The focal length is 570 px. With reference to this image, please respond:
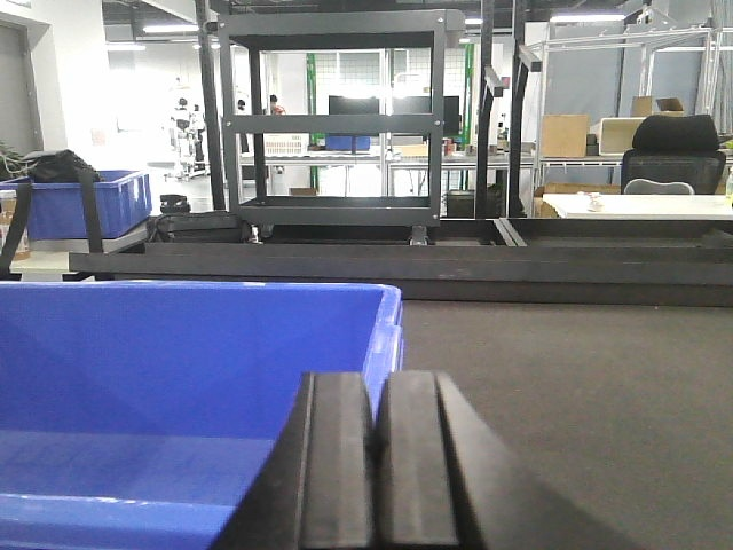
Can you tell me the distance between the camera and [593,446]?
23.19 inches

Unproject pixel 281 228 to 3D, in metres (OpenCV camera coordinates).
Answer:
(-0.280, -0.092, 1.952)

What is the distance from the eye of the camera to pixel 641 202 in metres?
2.51

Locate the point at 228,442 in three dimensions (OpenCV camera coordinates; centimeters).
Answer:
(-13.9, 19.4, 59.0)

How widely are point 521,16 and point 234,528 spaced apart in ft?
7.17

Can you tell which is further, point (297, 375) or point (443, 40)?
point (443, 40)

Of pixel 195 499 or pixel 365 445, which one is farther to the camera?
pixel 195 499

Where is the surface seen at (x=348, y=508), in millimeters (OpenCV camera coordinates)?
(-2, 33, 74)

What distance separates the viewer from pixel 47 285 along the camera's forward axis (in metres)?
0.58

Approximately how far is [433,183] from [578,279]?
0.79 metres

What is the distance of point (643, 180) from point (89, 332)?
2.91 metres

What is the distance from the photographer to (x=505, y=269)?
3.356 ft

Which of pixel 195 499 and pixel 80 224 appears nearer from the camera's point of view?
pixel 195 499

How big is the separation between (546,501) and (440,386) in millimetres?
31

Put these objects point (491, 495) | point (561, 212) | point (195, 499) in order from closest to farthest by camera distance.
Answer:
point (491, 495) < point (195, 499) < point (561, 212)

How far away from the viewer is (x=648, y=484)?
527 millimetres

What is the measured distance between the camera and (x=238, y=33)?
5.851ft

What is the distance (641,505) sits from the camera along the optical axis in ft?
1.63

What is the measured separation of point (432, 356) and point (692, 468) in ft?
1.14

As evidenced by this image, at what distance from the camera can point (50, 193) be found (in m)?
1.60

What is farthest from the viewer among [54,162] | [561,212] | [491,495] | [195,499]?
[561,212]

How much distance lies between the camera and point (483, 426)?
3.65 inches

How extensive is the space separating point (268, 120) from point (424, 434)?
1.70 m
